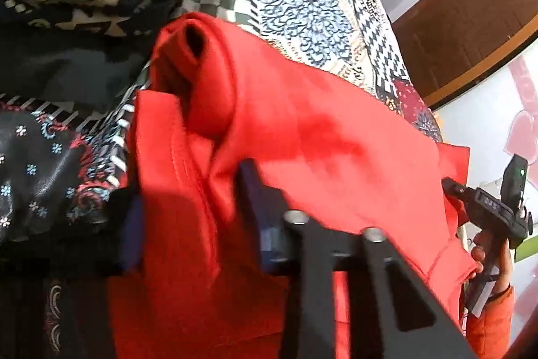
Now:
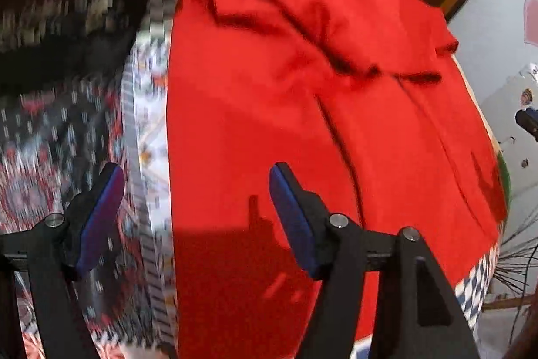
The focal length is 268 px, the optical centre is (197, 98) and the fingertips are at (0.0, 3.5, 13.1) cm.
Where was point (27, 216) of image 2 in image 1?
out of view
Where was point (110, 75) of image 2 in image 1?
[85, 112]
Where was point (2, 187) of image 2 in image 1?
out of view
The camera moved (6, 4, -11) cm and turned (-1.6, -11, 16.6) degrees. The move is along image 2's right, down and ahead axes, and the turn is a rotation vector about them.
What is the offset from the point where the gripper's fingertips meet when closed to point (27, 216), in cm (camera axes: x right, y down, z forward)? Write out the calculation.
Same point in image 1: out of view, so can't triangulate
Depth by eye ~ 19.2 cm
Right of the camera ~ -15.7 cm
Down from the camera ~ 10.9 cm
From the fingertips = (right, down, depth) - fingertips = (-15.7, 10.9, 19.2) - (0.0, 3.5, 13.1) = (-15.7, 7.4, 6.1) cm
Between the fingers? no
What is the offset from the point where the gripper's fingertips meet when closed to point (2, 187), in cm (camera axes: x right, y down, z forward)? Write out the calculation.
Same point in image 1: out of view, so can't triangulate
Depth by eye ~ 19.2 cm
Right of the camera ~ -18.3 cm
Down from the camera ~ 8.4 cm
From the fingertips = (right, down, depth) - fingertips = (-18.3, 8.4, 19.2) - (0.0, 3.5, 13.1) = (-18.3, 4.9, 6.1) cm
Between the fingers? no
